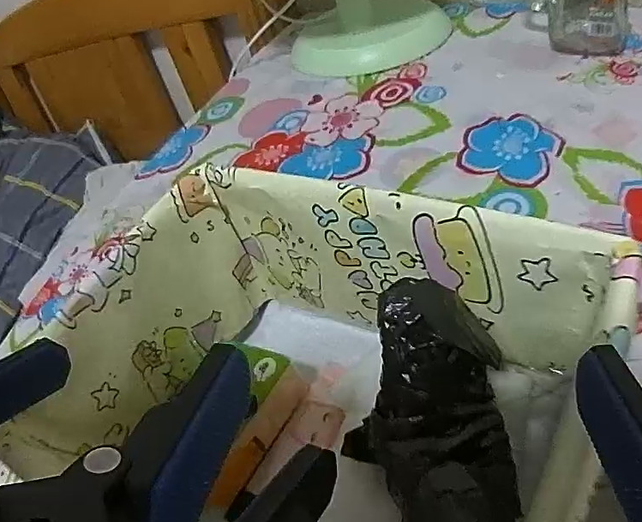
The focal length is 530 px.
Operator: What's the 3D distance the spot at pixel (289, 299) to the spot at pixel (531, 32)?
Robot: My estimate is 383 mm.
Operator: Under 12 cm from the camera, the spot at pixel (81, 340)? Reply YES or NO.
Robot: NO
